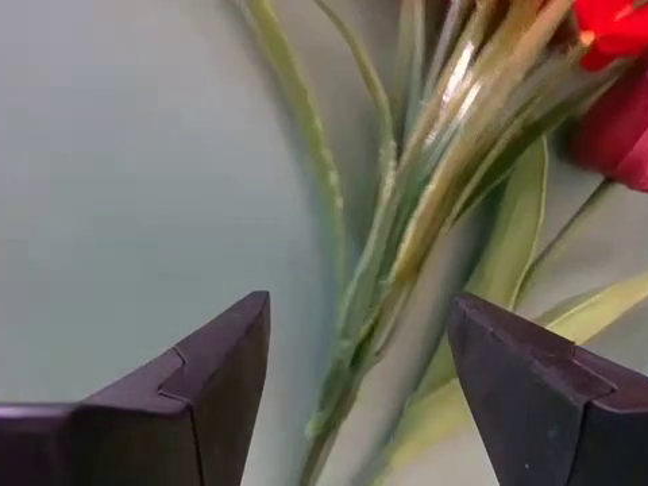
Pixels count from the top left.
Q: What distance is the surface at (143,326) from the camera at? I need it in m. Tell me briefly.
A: Depth: 0.113 m.
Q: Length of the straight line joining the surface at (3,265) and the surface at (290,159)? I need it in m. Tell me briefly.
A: Close to 0.074 m.
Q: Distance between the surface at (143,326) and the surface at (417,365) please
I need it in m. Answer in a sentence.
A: My estimate is 0.081 m.
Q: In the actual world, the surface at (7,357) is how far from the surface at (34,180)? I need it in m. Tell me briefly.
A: About 0.043 m, straight-line.
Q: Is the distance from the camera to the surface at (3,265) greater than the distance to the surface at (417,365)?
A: No.
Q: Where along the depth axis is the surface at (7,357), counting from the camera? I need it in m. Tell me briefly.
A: 0.104 m, roughly.
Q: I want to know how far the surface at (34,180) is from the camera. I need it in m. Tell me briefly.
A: About 0.103 m from the camera.
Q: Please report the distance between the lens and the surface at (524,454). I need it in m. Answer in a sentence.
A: The camera is 0.074 m from the surface at (524,454).
